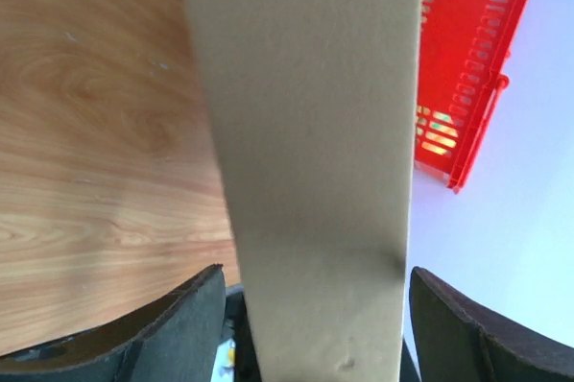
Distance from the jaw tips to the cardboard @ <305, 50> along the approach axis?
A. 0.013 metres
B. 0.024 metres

B.

